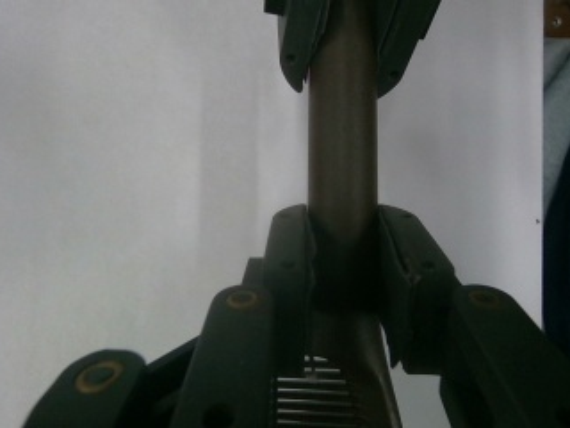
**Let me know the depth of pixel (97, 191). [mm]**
Seen from the camera, pixel (97, 191) lies at a depth of 151 mm.

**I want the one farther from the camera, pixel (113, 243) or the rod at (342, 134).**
Looking at pixel (113, 243) and the rod at (342, 134), the one further back is pixel (113, 243).

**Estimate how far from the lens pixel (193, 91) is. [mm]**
From the lens, pixel (193, 91) is about 158 mm away.

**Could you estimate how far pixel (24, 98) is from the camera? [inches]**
In camera coordinates, pixel (24, 98) has a depth of 6.0 in.

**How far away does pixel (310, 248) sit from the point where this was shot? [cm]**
The distance from the camera to pixel (310, 248) is 8.0 cm.

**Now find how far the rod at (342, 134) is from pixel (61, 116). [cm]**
The real-world distance between pixel (61, 116) and the rod at (342, 134) is approximately 12.1 cm.

